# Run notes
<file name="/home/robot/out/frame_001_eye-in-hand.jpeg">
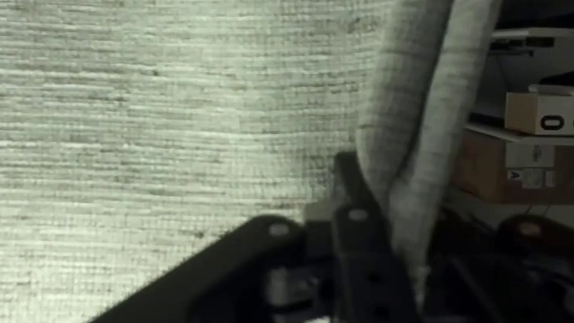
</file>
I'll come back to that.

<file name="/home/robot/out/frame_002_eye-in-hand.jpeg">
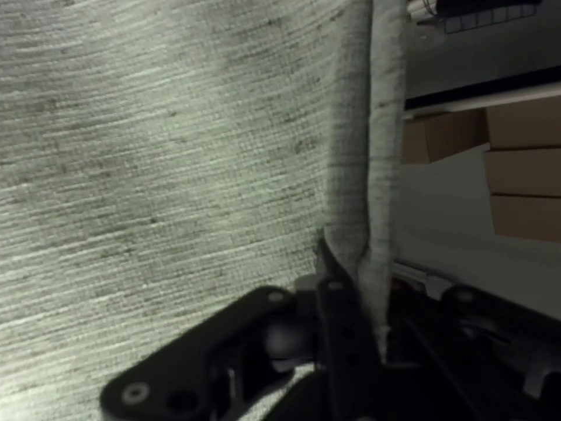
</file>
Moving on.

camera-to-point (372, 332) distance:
0.10 m
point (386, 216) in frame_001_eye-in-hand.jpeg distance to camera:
0.14 m
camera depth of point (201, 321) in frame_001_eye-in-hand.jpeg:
0.10 m
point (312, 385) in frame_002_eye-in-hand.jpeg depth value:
0.09 m
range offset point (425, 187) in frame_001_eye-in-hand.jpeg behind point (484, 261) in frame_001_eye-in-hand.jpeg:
0.03 m
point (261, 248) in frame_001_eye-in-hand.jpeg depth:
0.12 m
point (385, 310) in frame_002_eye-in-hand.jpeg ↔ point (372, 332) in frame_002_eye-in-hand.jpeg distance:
0.02 m
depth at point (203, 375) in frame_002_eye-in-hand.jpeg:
0.09 m
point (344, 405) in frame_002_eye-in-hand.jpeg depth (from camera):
0.07 m
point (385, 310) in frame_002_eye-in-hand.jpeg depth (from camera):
0.12 m
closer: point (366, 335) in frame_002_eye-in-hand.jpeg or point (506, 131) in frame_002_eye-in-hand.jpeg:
point (366, 335) in frame_002_eye-in-hand.jpeg
